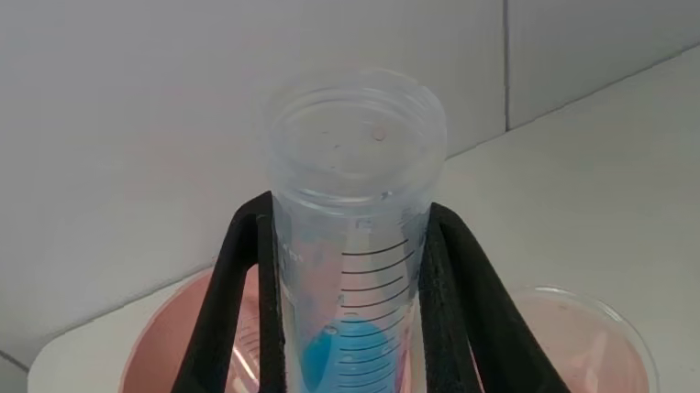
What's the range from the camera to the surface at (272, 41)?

Depth: 12.5 in.

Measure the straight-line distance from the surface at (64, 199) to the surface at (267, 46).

roughly 5.8 in

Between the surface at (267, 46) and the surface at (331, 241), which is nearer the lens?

Closer: the surface at (331, 241)

